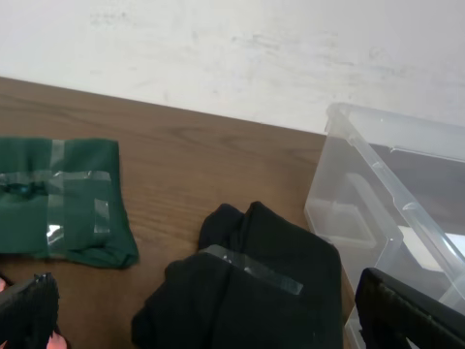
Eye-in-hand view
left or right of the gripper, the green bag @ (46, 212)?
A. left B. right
A.

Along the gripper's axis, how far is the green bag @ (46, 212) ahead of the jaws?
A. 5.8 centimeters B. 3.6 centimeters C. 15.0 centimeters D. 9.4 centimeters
C.

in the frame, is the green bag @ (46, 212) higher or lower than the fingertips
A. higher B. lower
A.

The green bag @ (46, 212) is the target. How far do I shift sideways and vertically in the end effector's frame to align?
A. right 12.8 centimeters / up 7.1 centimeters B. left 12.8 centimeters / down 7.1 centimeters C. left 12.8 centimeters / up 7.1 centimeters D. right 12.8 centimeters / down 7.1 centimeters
B.

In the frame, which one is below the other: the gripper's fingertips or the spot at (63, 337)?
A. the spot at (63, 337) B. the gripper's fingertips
A.

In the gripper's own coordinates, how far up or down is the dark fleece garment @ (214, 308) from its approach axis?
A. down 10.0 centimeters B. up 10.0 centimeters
A.

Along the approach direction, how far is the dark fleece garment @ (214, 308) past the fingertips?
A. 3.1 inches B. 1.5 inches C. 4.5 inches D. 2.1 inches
A.

